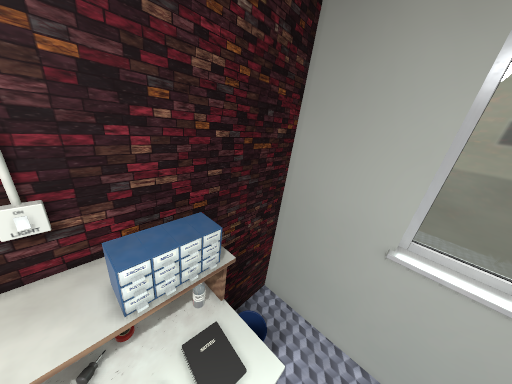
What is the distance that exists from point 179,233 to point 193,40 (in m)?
0.67

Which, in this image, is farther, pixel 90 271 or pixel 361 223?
pixel 361 223

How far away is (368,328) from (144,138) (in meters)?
1.73

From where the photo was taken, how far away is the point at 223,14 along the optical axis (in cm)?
68.3

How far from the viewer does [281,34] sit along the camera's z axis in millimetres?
918

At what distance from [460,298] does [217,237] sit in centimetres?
123.9

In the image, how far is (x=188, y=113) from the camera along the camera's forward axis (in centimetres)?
71.6

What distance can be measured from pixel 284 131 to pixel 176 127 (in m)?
0.73

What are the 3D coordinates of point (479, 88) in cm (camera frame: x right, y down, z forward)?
(91.1, -42.2, 74.6)

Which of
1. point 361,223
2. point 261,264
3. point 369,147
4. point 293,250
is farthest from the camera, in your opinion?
point 261,264

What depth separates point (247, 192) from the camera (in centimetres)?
115.8

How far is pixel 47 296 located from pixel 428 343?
5.727 feet

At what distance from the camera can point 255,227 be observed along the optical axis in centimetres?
137.6

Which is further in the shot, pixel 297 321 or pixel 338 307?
pixel 297 321

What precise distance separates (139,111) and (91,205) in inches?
13.44

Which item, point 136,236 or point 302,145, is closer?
point 136,236

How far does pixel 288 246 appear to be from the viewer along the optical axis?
5.200ft

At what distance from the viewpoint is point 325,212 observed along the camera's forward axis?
1.30 metres

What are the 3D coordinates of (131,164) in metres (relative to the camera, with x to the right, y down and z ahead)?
(-0.431, -0.095, 0.633)

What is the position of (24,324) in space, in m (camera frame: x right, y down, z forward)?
(-0.568, 0.325, 0.449)

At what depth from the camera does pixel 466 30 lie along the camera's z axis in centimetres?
73.9

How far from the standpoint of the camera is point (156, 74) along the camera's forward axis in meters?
0.60

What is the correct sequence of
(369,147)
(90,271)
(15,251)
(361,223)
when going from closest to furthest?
(15,251), (90,271), (369,147), (361,223)
